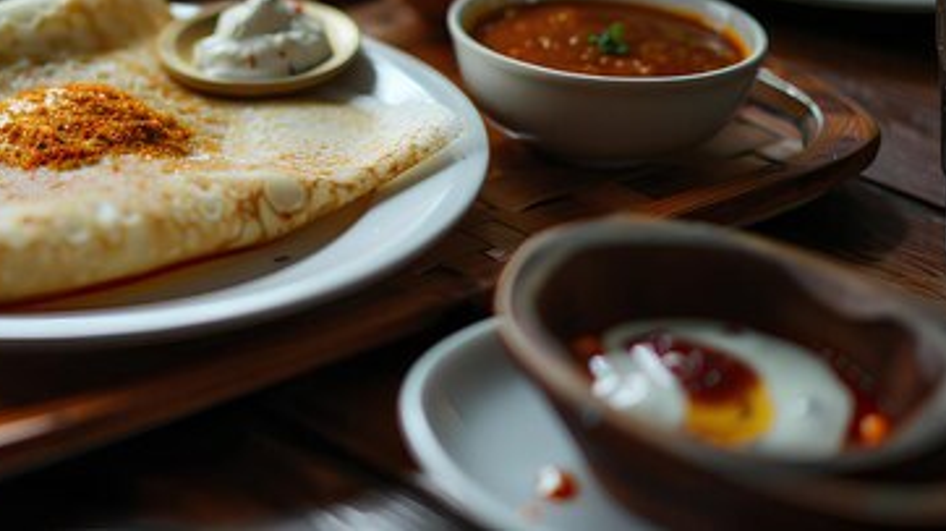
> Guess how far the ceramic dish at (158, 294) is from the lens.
0.772 m.
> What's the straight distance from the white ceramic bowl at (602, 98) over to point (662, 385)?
0.168 m.
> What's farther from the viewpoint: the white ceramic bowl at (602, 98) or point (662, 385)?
The white ceramic bowl at (602, 98).
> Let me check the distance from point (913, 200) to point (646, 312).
0.194 m.
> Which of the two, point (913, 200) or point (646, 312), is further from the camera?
Point (913, 200).
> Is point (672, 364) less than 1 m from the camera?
Yes.
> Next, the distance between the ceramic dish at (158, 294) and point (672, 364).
0.159 m.
